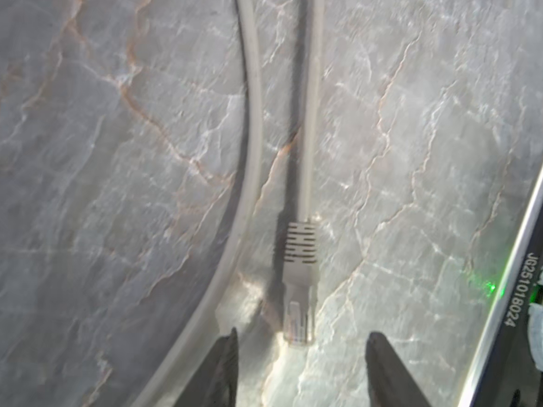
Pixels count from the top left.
Prompt: How far left/right must the TCP travel to sit in line with the grey plug at (299, 283)? (in cm)
Response: 0.3 centimetres right to line up with the grey plug at (299, 283).

Prompt: how far forward along the gripper's pointing direction is the grey plug at (299, 283) relative to the finger tips
(in cm)
Response: About 3.0 centimetres along the axis.

